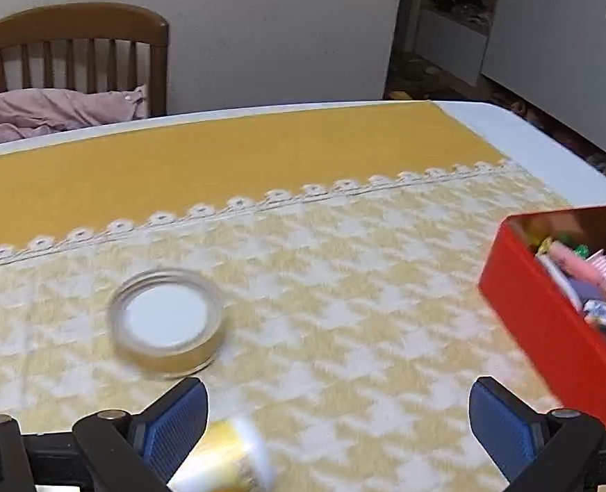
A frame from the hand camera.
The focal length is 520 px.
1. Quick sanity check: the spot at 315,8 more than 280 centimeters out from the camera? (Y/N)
N
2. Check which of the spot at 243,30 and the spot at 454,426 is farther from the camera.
the spot at 243,30
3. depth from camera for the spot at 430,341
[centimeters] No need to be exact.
about 35 centimeters
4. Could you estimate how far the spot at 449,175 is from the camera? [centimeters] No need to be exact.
about 53 centimeters
